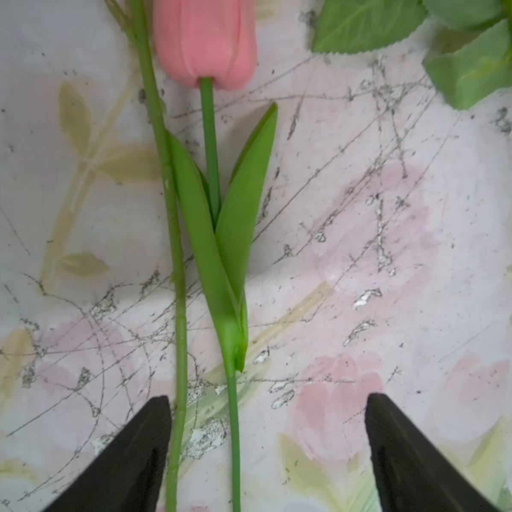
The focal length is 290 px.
**The pink tulip @ (203,30): left or right of the hand?**
left

**Should the gripper go up or down in the onboard camera view so it's aimed squarely at the pink tulip @ (203,30)?**
up

**Still short of the pink tulip @ (203,30) after the jaws advance 3.5 cm straight ahead? Yes or no?**
yes

